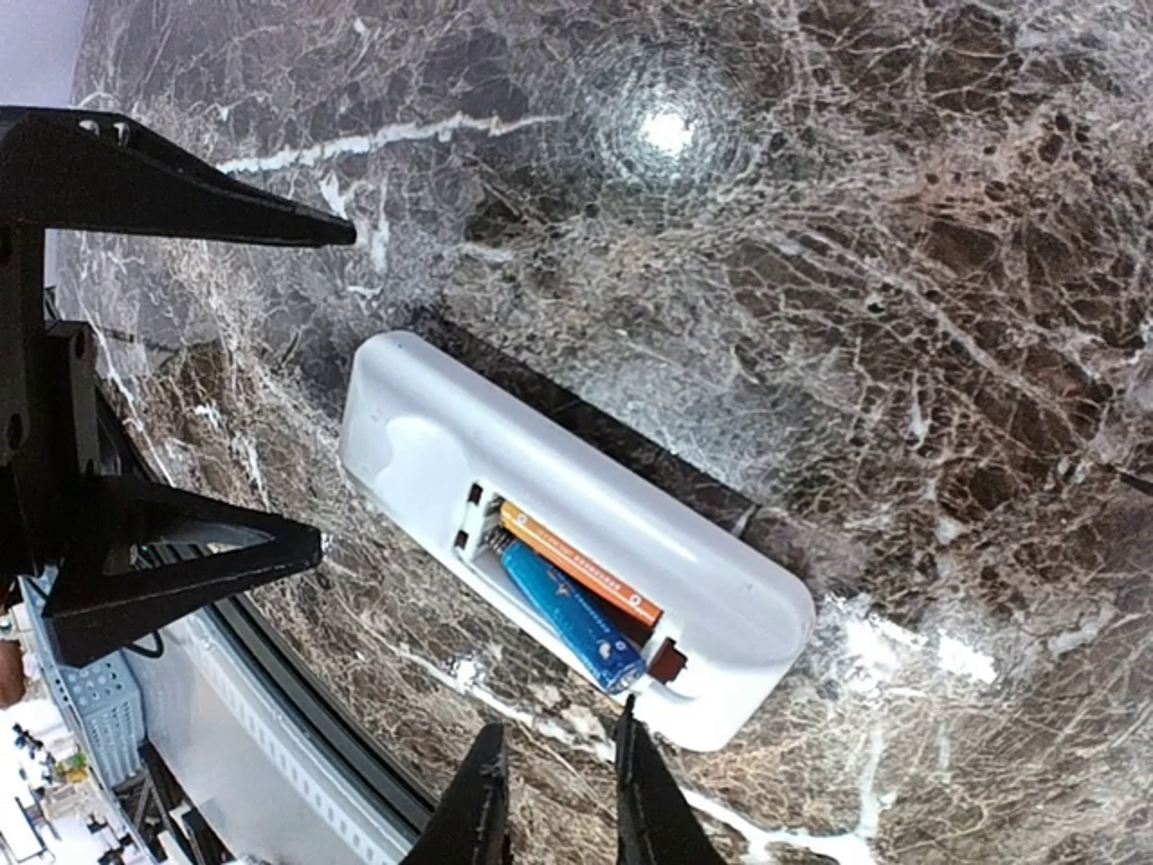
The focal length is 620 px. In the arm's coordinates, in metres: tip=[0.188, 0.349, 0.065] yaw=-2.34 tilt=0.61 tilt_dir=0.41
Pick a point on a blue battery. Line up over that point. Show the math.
Blue battery: at (559, 599)
Going straight down, the gripper lands at: (635, 672)
Offset right in the image ≈ -0.021 m
Offset up in the image ≈ 0.007 m
Image right, in the arm's axes = (cos(yaw), sin(yaw)) = (cos(-2.34), sin(-2.34)) = (-0.696, -0.718)
Image up, in the arm's axes = (-sin(yaw), cos(yaw)) = (0.718, -0.696)
Move = offset right × image right + offset up × image up = -0.021 × (-0.696, -0.718) + 0.007 × (0.718, -0.696) = (0.020, 0.010) m
New position = tip + move = (0.188, 0.349) + (0.020, 0.010) = (0.208, 0.359) m
Length of the move = √(0.020² + 0.010²) = 0.022 m
Lined up before moving (within 0.02 m)? 0.022 ≥ 0.02, so no
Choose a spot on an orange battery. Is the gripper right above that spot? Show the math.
Orange battery: at (586, 572)
Going straight down, the gripper lands at: (635, 672)
Offset right in the image ≈ -0.017 m
Offset up in the image ≈ 0.014 m
Image right, in the arm's axes = (cos(yaw), sin(yaw)) = (cos(-2.34), sin(-2.34)) = (-0.696, -0.718)
Image up, in the arm's axes = (-sin(yaw), cos(yaw)) = (0.718, -0.696)
Move = offset right × image right + offset up × image up = -0.017 × (-0.696, -0.718) + 0.014 × (0.718, -0.696) = (0.022, 0.002) m
New position = tip + move = (0.188, 0.349) + (0.022, 0.002) = (0.210, 0.351) m
Length of the move = √(0.022² + 0.002²) = 0.022 m
Lined up (within 0.02 m)? 0.022 ≥ 0.02, so no
